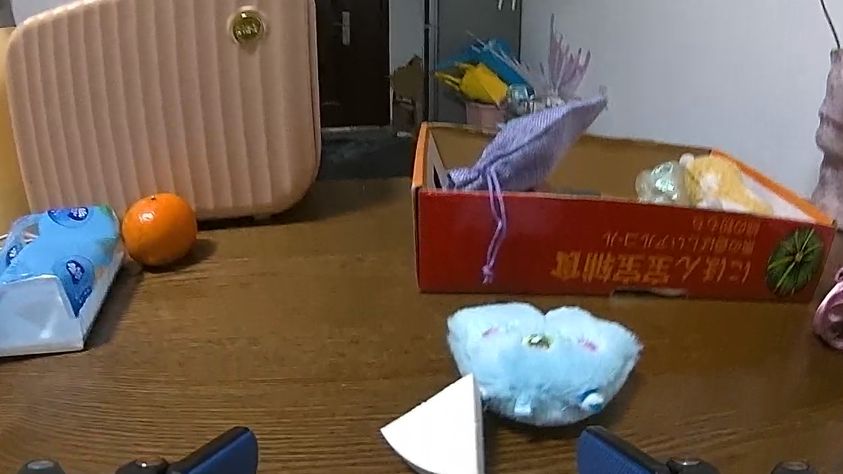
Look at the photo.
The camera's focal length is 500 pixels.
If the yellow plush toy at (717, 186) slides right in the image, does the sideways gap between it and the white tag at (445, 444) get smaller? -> No.
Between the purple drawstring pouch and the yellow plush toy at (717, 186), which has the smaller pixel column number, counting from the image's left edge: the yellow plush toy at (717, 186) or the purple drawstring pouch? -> The purple drawstring pouch.
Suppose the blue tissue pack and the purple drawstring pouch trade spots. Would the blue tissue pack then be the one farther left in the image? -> No.
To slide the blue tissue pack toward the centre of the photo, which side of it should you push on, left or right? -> Left.
